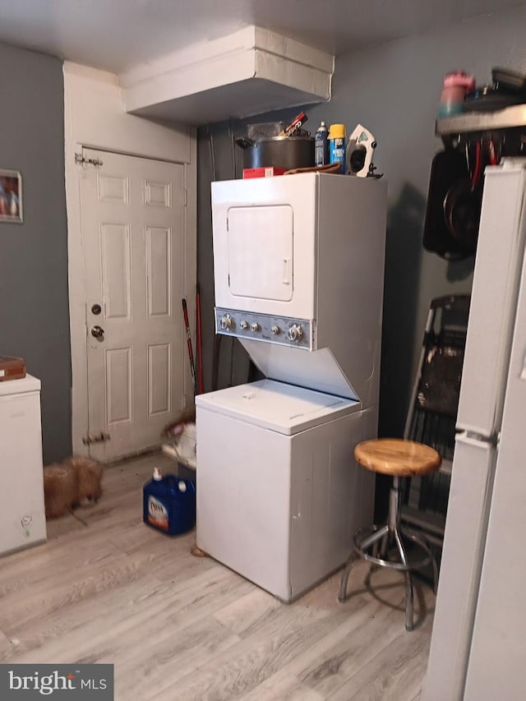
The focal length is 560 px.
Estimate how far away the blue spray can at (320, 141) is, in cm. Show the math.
Edge pixels: (321, 121), (321, 166)
Actual size: about 18.6 cm
Size in the image = 166 - 121 = 45 px
Depth = focal length * actual size / size in the image = 560 * 18.6 / 45 = 231.5 cm
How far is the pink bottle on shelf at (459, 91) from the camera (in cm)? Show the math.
Edge pixels: (456, 71), (456, 113)
Actual size: about 14.7 cm
Size in the image = 113 - 71 = 42 px
Depth = focal length * actual size / size in the image = 560 * 14.7 / 42 = 196.0 cm
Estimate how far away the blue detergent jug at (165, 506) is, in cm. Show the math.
Edge pixels: (170, 473), (170, 536)
Actual size: about 31.6 cm
Size in the image = 536 - 473 = 63 px
Depth = focal length * actual size / size in the image = 560 * 31.6 / 63 = 280.9 cm
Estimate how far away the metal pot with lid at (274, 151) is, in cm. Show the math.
Edge pixels: (243, 155), (314, 152)
Actual size: about 29.3 cm
Size in the image = sqrt((314 - 243)^2 + (155 - 152)^2) = 71 px
Depth = focal length * actual size / size in the image = 560 * 29.3 / 71 = 231.1 cm
